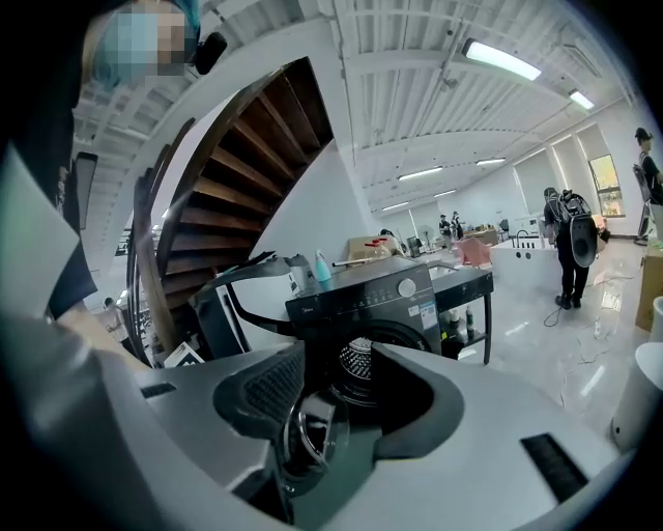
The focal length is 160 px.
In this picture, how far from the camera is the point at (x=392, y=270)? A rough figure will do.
About 60 centimeters.
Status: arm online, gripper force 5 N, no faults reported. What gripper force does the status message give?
5 N
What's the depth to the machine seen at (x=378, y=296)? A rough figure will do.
The camera is 56 centimeters from the machine seen at (x=378, y=296).
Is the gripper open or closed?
It is open.
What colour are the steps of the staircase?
The steps of the staircase are brown.
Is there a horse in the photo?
No, there isn't.
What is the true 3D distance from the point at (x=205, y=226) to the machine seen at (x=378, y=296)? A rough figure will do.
About 167 centimeters apart.
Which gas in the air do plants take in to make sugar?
Carbon dioxide
